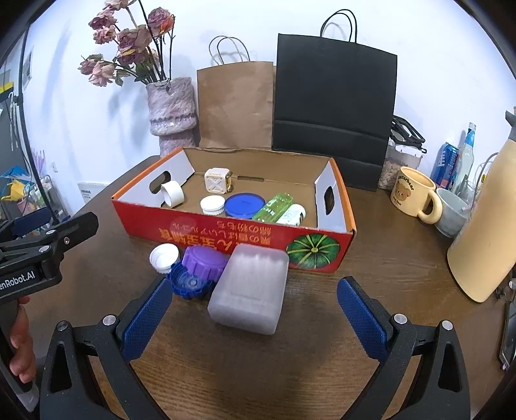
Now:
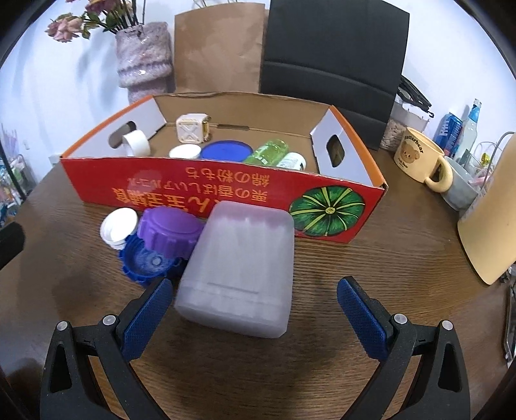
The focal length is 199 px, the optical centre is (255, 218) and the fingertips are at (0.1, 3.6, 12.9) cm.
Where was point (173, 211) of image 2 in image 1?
[207, 249]
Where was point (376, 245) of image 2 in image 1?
[358, 274]
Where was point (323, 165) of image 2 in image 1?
[320, 212]
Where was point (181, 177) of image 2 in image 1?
[212, 226]
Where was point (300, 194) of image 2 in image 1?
[292, 240]
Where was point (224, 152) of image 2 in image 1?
[243, 204]
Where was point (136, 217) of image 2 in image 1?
[178, 251]
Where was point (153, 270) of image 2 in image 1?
[191, 288]
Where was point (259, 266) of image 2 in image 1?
[263, 286]
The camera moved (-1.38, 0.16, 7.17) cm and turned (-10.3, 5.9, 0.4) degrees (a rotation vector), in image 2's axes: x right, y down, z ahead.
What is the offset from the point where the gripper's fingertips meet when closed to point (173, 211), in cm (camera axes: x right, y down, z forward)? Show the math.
Same point in image 1: (207, 249)
Lens distortion: too large to triangulate
Depth ≈ 14.4 cm
Right of the camera ≈ -6.3 cm
Down from the camera ≈ -0.5 cm
Offset = (right, down, depth) − fingertips = (-6.3, -0.5, 14.4) − (0.1, 3.6, 12.9) = (-6.4, -4.1, 1.5) cm
Between the fingers? no
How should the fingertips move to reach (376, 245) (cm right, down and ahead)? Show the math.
Same point in image 1: (358, 274)
Lens distortion: too large to triangulate
Depth ≈ 17.3 cm
Right of the camera ≈ 12.3 cm
Down from the camera ≈ 2.7 cm
Offset = (right, down, depth) − fingertips = (12.3, 2.7, 17.3) − (0.1, 3.6, 12.9) = (12.2, -0.9, 4.4) cm
Between the fingers? no
